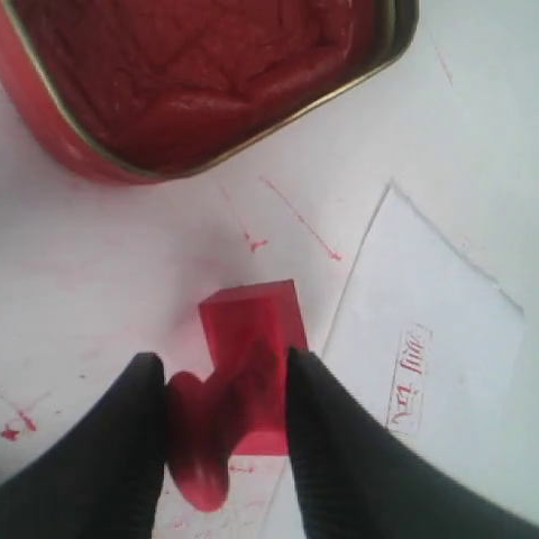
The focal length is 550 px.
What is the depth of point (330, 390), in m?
0.097
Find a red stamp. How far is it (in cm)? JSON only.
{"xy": [412, 358], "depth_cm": 20.4}
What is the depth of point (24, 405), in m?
0.123
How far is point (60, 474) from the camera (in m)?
0.073
